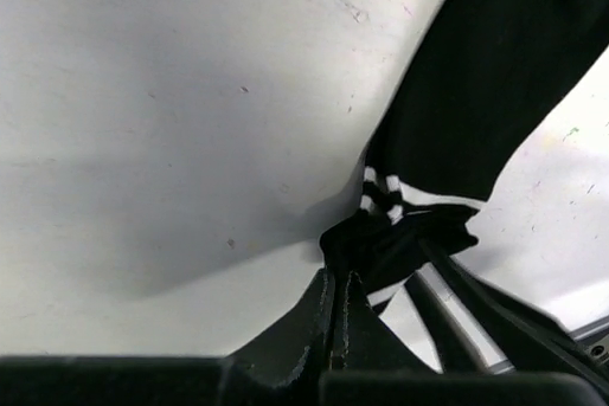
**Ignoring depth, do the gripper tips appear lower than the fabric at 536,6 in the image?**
Yes.

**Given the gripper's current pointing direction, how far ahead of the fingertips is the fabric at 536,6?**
2.6 inches.

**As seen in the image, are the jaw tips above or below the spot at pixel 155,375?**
Above.

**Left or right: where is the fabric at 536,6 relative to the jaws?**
Right.

